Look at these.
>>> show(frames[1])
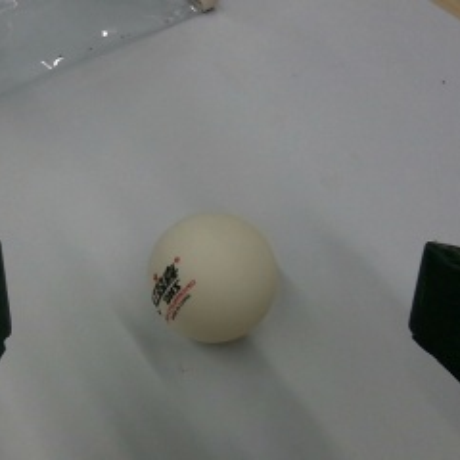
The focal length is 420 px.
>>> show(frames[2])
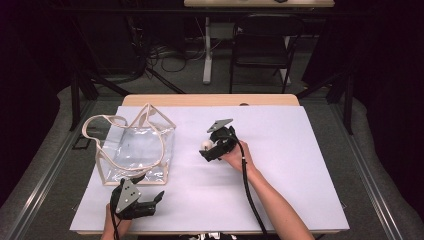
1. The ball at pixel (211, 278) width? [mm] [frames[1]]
The breadth of the ball at pixel (211, 278) is about 37 mm.
